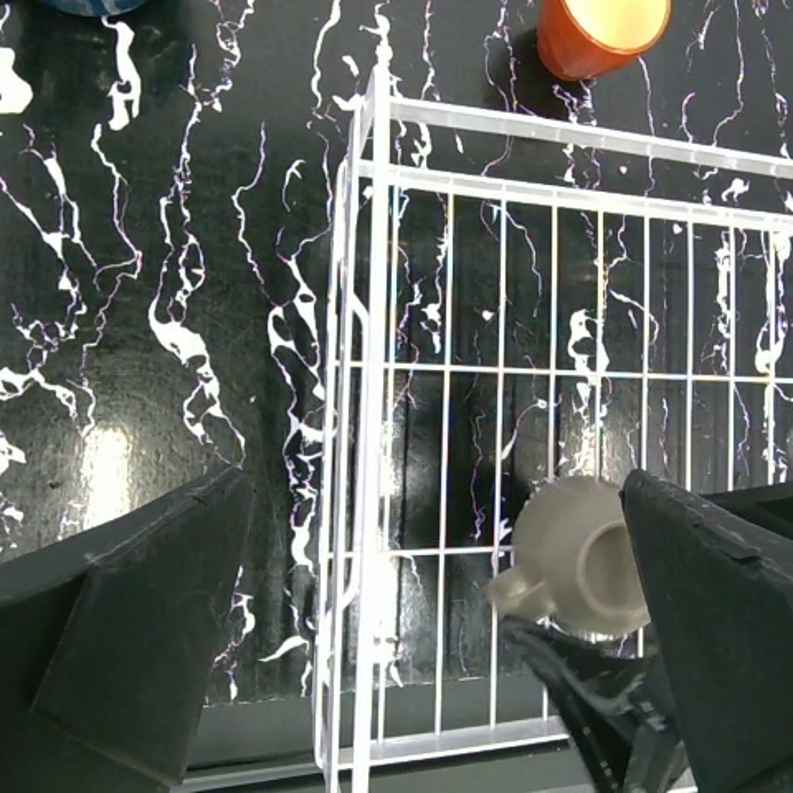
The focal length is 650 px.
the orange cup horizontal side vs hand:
right
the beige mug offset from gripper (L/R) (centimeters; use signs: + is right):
5
